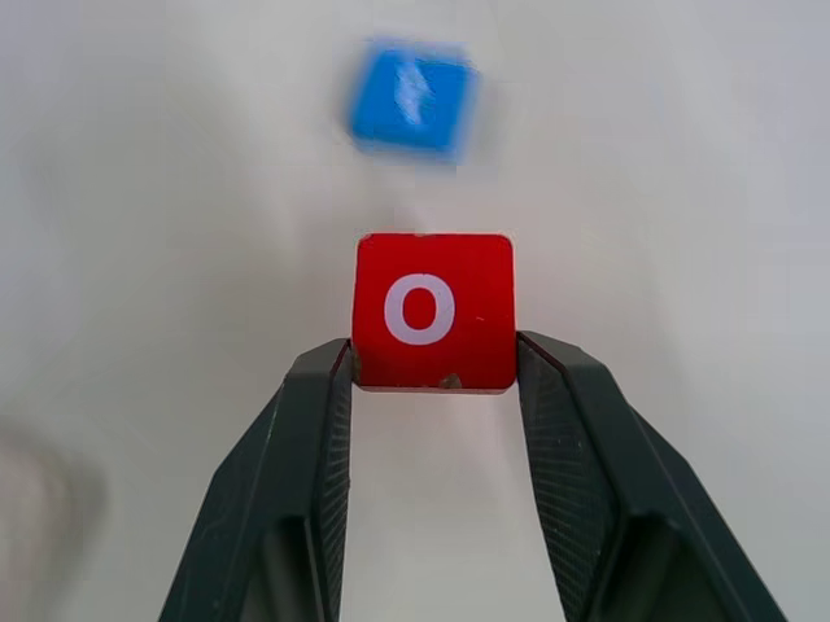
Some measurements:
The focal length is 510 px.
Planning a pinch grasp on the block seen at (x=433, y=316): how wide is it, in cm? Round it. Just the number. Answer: 3
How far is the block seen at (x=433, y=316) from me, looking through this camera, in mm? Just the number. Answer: 101
